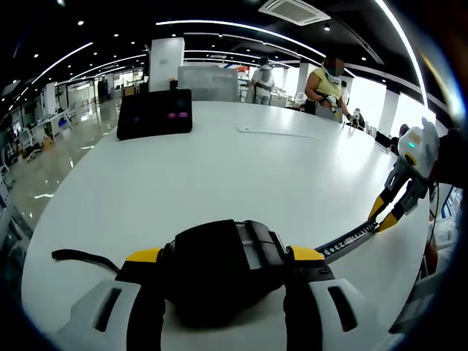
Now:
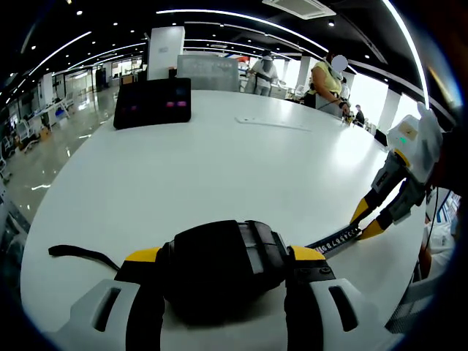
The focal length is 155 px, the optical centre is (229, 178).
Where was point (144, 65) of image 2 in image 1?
[145, 77]
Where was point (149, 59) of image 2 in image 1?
[150, 71]
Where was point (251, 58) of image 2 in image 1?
[251, 67]
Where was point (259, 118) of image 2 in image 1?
[260, 126]
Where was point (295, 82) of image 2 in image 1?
[295, 90]
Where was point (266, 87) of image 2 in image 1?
[266, 96]
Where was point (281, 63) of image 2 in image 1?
[280, 72]
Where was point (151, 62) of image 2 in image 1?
[152, 74]
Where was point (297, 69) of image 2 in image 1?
[297, 77]
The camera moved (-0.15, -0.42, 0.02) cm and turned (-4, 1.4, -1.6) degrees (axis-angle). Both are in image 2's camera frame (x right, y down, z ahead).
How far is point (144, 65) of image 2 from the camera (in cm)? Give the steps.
In image 1: (145, 77)
Lens distortion: too large to triangulate
Depth by eye ≈ 354.7 cm
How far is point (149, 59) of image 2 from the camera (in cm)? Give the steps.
In image 1: (150, 71)
Lens distortion: too large to triangulate
Depth by eye ≈ 331.0 cm
